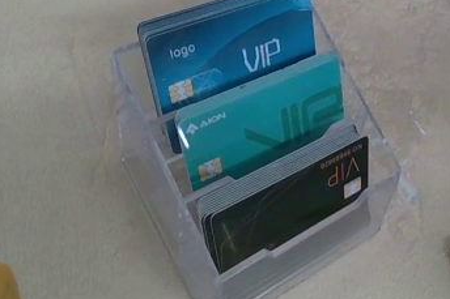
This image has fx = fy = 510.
**If you spun the picture half a turn, which of the black VIP card seen at <274, 214> or the blue VIP credit card seen at <247, 125> would sit higher in the frame?**
the black VIP card

**Pulling a blind down over this picture from the top, which disappears first: the blue VIP credit card seen at <247, 125> or the black VIP card seen at <274, 214>?**
the blue VIP credit card

